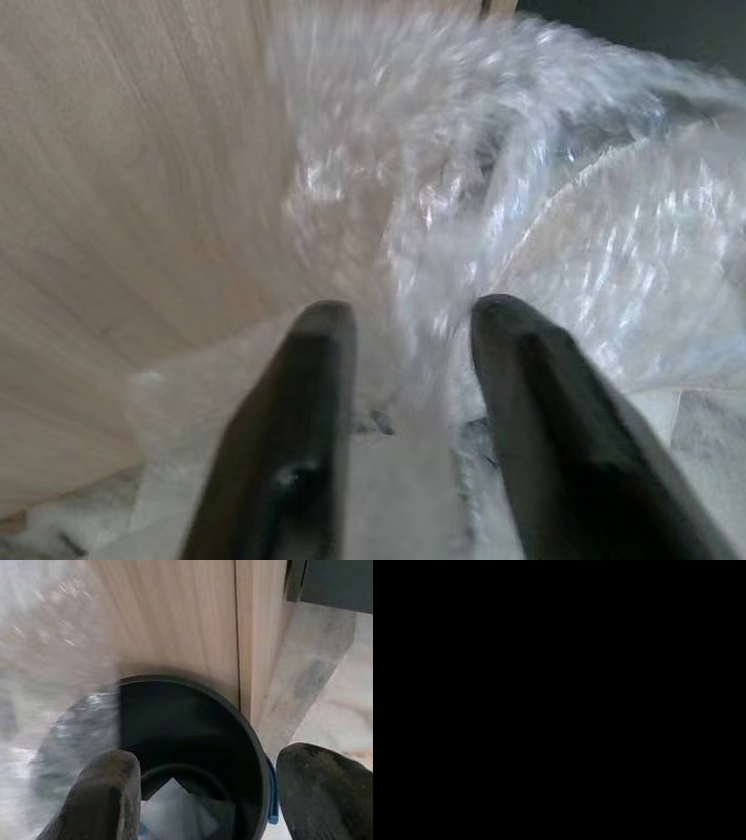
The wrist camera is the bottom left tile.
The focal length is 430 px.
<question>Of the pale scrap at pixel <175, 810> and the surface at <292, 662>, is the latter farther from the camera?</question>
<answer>yep</answer>
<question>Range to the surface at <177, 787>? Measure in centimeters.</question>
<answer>70.3cm</answer>
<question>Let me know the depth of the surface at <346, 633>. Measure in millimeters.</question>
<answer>834mm</answer>
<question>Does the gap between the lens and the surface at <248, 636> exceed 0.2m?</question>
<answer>yep</answer>
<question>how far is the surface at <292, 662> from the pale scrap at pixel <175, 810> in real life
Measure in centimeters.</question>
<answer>37.2cm</answer>
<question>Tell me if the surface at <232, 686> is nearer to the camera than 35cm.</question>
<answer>nope</answer>
